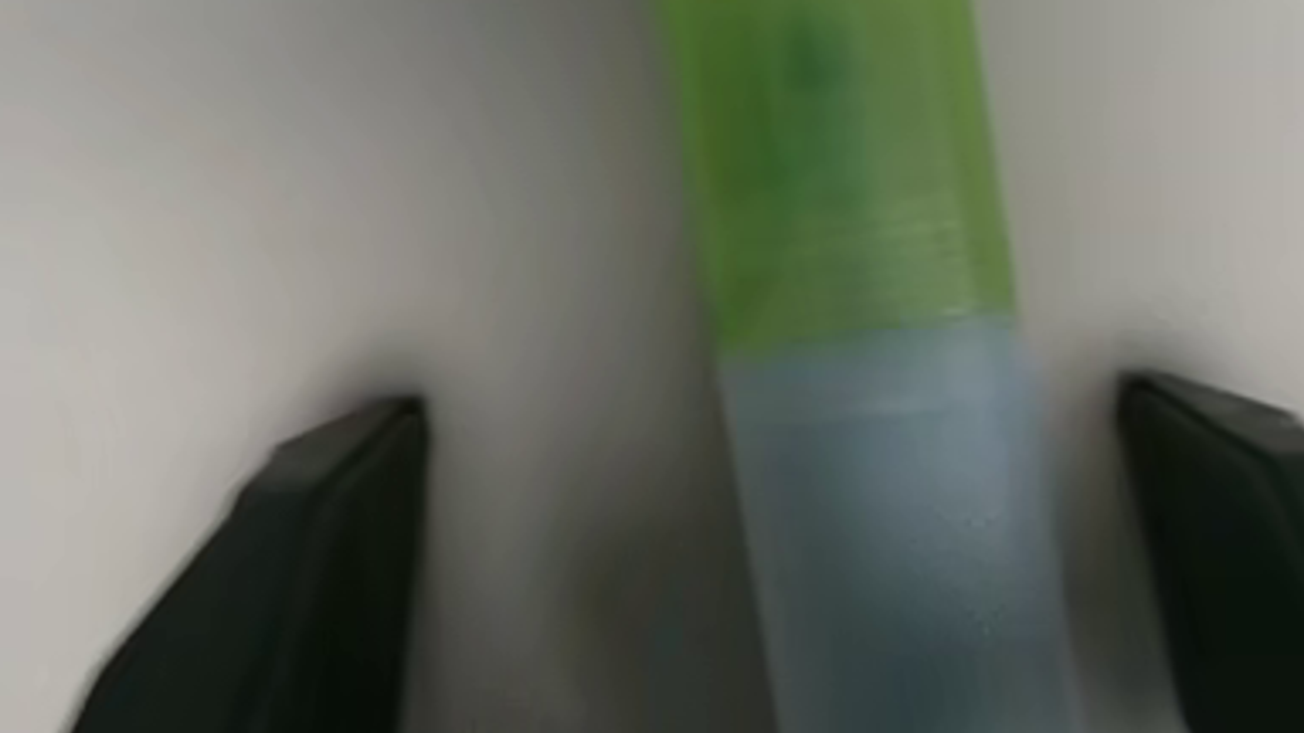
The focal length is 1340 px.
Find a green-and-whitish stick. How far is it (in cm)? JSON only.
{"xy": [871, 249], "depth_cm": 10.9}
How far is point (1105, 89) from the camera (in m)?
0.12
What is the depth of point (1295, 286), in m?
0.12
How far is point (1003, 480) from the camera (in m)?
0.11
